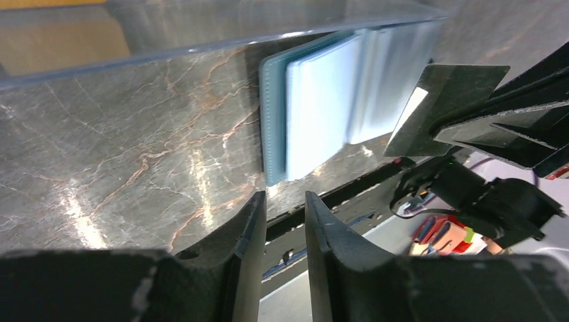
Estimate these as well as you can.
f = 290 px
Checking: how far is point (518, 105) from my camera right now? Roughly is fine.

Estimated at 18 cm.

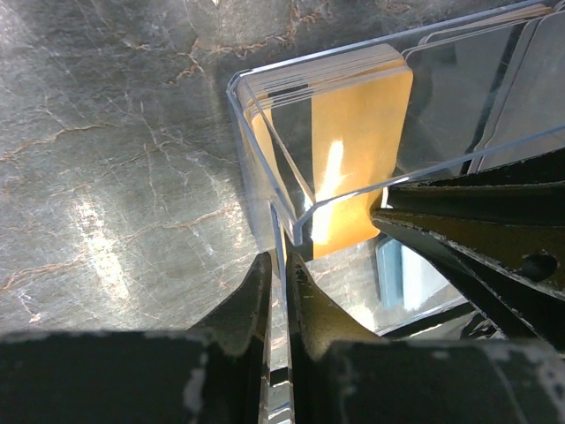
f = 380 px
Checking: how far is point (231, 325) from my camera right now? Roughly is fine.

Estimated at 8 cm.

